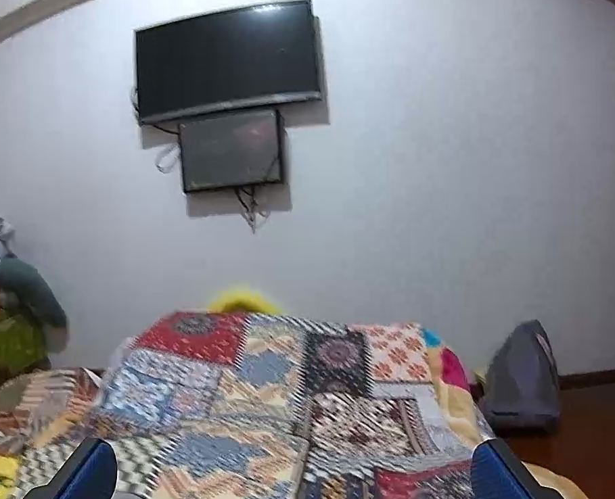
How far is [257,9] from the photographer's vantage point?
1.48 meters

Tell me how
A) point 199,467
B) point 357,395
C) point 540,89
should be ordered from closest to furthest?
1. point 199,467
2. point 357,395
3. point 540,89

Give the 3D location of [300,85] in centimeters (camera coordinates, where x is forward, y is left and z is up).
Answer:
(150.5, 2.3, 62.8)

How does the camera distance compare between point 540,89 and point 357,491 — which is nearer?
point 357,491

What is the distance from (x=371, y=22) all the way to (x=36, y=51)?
5.125ft

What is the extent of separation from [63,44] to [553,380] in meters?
2.59

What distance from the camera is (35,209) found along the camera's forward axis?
1.67 meters

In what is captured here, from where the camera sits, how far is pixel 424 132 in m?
1.56

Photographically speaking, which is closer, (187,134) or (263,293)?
(187,134)

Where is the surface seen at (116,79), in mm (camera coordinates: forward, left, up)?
(1594, 809, 782)

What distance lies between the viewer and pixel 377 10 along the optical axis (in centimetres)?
151.3

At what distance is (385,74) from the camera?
5.074ft

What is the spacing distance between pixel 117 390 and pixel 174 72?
4.211 feet

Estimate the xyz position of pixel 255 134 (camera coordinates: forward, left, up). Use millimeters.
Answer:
(1527, 190, 436)

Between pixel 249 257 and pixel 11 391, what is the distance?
3.387 ft

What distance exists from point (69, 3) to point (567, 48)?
7.518 feet

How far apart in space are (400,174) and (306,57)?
57.8cm

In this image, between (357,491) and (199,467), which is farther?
(199,467)

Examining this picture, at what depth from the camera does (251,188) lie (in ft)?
5.33

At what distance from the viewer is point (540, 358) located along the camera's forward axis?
140.9cm

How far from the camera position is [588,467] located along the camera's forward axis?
111.9 cm

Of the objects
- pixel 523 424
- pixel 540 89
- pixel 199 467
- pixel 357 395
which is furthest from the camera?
pixel 540 89

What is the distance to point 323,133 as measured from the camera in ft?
5.21
